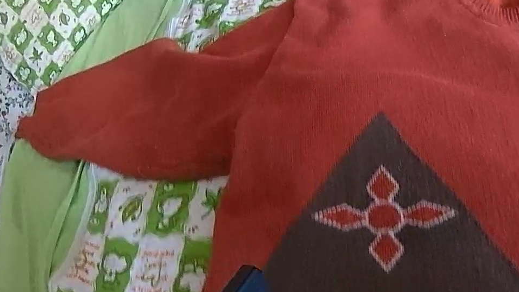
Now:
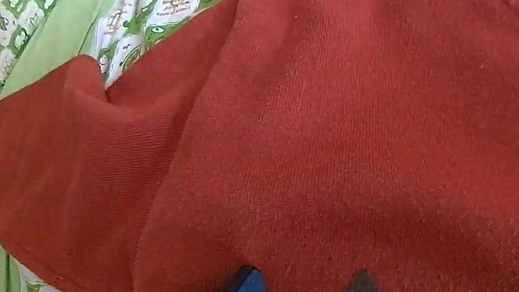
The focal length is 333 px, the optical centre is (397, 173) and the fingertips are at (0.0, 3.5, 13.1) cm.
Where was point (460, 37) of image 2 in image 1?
[432, 22]
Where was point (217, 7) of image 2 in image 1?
[275, 11]
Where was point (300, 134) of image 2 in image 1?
[338, 80]
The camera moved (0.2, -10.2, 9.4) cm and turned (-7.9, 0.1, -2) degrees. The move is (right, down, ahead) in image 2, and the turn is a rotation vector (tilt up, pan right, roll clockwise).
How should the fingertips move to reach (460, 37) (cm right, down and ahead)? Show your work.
Same point in image 1: (432, 22)
Lens distortion: too large to triangulate
Depth by eye ≈ 17.1 cm
Right of the camera ≈ 3.5 cm
Down from the camera ≈ -7.5 cm
Offset = (right, down, depth) - fingertips = (3.5, -7.5, 17.1) - (0.0, 3.5, 13.1) = (3.5, -11.0, 4.0) cm
If I closed now, would that point be between the fingertips? no
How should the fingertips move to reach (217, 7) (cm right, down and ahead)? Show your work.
Same point in image 1: (275, 11)
Lens distortion: too large to triangulate
Depth by eye ≈ 18.3 cm
Right of the camera ≈ -12.2 cm
Down from the camera ≈ -11.3 cm
Offset = (right, down, depth) - fingertips = (-12.2, -11.3, 18.3) - (0.0, 3.5, 13.1) = (-12.2, -14.8, 5.2) cm
If I closed now, would that point be between the fingertips? no
